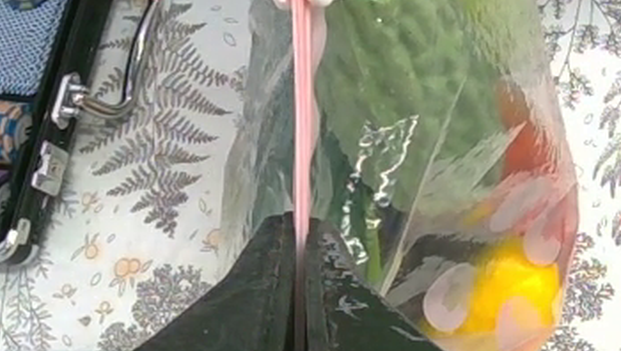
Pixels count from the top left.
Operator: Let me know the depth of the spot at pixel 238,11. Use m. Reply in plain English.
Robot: The camera sees the spot at pixel 238,11 at a depth of 0.491 m.
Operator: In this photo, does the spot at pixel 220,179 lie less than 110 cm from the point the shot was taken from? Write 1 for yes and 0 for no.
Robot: 1
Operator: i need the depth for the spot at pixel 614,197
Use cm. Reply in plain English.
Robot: The camera sees the spot at pixel 614,197 at a depth of 40.1 cm.
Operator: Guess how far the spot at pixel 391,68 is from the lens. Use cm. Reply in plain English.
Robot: The spot at pixel 391,68 lies at roughly 16.8 cm from the camera.
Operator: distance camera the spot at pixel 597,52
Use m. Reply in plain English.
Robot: The distance between the lens and the spot at pixel 597,52 is 0.426 m.
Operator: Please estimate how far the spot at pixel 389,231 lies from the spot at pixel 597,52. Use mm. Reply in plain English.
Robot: The real-world distance between the spot at pixel 389,231 and the spot at pixel 597,52 is approximately 293 mm.
